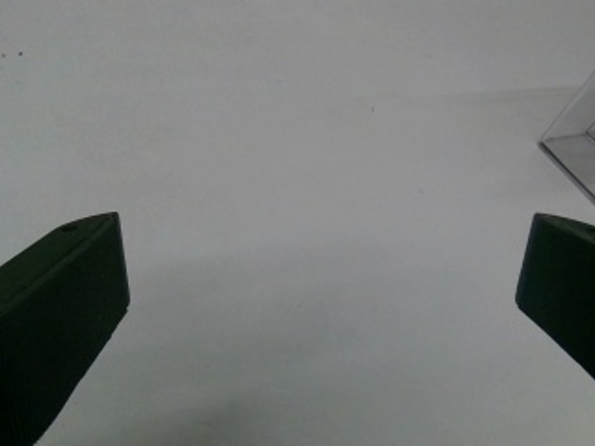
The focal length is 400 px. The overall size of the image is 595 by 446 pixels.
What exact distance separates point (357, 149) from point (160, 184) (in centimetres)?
10.2

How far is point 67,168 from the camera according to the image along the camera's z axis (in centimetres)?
17.5

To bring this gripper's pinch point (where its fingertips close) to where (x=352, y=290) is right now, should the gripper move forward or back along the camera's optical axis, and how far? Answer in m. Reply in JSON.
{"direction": "forward", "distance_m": 0.050}

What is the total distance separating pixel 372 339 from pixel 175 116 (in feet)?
0.474

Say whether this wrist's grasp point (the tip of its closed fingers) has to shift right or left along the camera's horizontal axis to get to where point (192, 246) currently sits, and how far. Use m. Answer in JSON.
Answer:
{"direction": "left", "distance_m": 0.052}

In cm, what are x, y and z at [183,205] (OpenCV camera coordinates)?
(-4.9, -0.8, 17.3)

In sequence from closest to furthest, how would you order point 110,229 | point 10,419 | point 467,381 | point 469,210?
point 10,419, point 110,229, point 467,381, point 469,210

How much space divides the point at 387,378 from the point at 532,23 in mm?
359

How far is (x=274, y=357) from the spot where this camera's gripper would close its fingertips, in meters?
0.053

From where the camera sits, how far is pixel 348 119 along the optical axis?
0.748 ft

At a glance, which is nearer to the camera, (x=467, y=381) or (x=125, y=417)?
(x=125, y=417)

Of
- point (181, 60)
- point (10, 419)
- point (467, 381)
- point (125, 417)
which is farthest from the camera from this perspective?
point (181, 60)

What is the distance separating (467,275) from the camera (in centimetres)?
17.6

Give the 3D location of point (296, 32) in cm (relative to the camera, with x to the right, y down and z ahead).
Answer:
(-0.1, -13.2, 27.7)

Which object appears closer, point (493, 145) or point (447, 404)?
point (447, 404)

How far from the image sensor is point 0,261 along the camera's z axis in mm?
145

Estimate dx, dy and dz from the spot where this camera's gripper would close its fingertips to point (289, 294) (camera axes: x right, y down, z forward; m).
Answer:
(-0.013, 0.021, 0.044)

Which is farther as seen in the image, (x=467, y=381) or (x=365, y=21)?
(x=365, y=21)

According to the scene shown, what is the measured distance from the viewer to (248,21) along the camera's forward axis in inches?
10.81

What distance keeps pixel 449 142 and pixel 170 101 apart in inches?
6.15

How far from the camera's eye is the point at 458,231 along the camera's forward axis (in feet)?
0.625

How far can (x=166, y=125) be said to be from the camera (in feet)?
0.658

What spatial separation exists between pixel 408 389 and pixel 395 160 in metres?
0.117

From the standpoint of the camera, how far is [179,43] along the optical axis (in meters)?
0.245

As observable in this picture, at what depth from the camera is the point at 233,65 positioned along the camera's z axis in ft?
0.789

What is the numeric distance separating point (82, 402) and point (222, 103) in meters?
0.155

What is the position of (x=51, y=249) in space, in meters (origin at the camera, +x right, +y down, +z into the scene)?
(-0.044, 0.005, 0.071)
